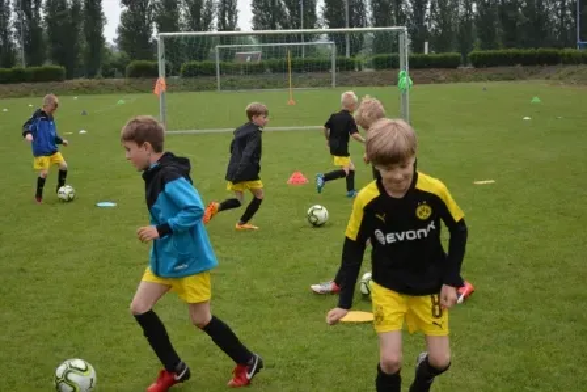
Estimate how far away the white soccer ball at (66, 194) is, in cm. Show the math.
Endpoints: (57, 193), (75, 193)
Real span ≈ 30.9 cm
Span in pixels = 75 - 57 = 18 px
Focal length ≈ 770 px
Distance = focal length * real span / span in pixels = 770 * 30.9 / 18 = 1321.8 cm
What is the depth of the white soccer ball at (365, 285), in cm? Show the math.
Endpoints: (366, 272), (364, 295)
Real span ≈ 21.9 cm
Span in pixels = sqrt((366 - 364)^2 + (295 - 272)^2) = 23 px
Distance = focal length * real span / span in pixels = 770 * 21.9 / 23 = 733.2 cm
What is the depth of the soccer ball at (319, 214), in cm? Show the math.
Endpoints: (317, 204), (317, 227)
Real span ≈ 31.3 cm
Span in pixels = 227 - 204 = 23 px
Distance = focal length * real span / span in pixels = 770 * 31.3 / 23 = 1047.9 cm
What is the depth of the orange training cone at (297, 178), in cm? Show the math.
Endpoints: (287, 181), (308, 181)
Real span ≈ 40.0 cm
Span in pixels = 308 - 287 = 21 px
Distance = focal length * real span / span in pixels = 770 * 40.0 / 21 = 1466.7 cm
